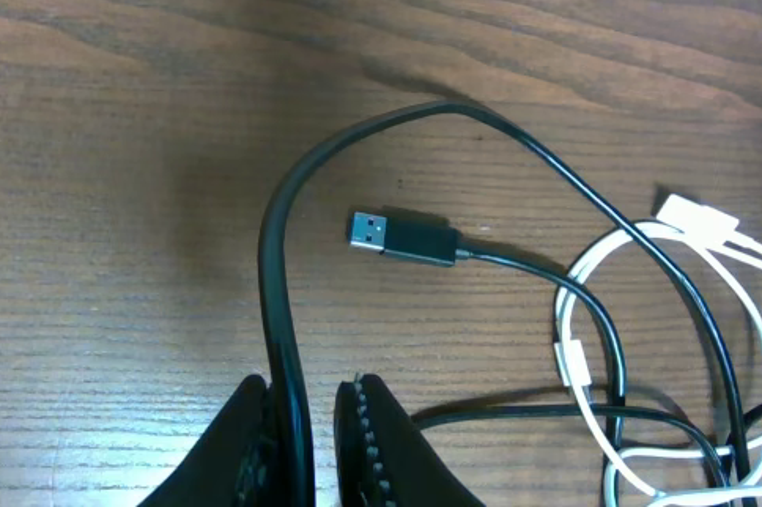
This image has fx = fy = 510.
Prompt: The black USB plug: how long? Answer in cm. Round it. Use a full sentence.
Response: Along its longest axis, the black USB plug measures 4 cm.

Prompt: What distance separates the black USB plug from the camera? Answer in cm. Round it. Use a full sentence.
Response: The depth of the black USB plug is 19 cm.

